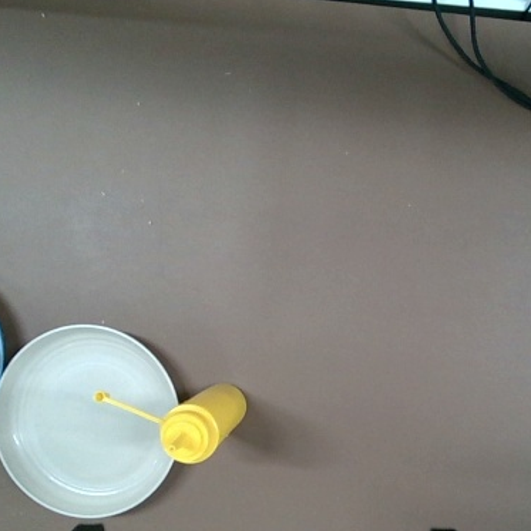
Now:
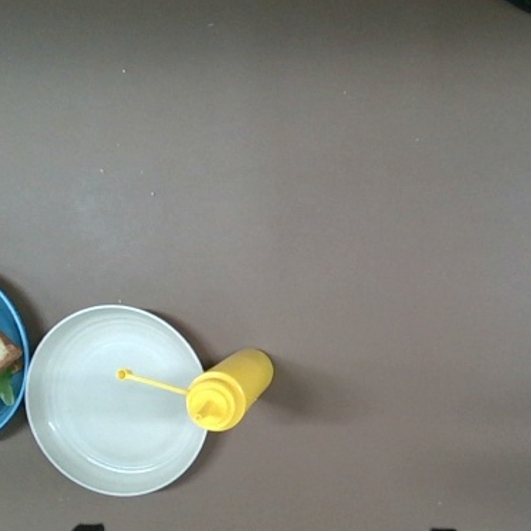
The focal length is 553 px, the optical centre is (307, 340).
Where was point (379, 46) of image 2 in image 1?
[383, 115]
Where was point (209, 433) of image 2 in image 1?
[176, 463]
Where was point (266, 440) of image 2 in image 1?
[231, 476]
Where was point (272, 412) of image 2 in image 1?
[240, 448]
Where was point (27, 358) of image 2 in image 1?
[1, 367]
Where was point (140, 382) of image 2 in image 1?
[115, 405]
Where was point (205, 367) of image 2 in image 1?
[181, 398]
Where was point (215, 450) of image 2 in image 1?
[179, 481]
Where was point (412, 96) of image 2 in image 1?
[409, 165]
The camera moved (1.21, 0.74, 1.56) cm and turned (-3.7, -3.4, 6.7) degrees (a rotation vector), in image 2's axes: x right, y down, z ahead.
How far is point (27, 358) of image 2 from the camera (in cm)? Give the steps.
Same point in image 1: (1, 367)
Lens distortion: small
With the camera's turn undone = (1, 367) rotated by (3.7, 3.4, -6.7) degrees = (46, 364)
Disparity in x = 46 - 27 = 19 px
Pixels from centre = 46 - 307 = -261 px
Depth = (focal length · move right - pixels from centre · move ahead) / disparity = (553 · 1.21 - (-261) · 1.56) / 19 = (669.13 - (-407.16)) / 19 = 1076.29 / 19 = 56.6 cm
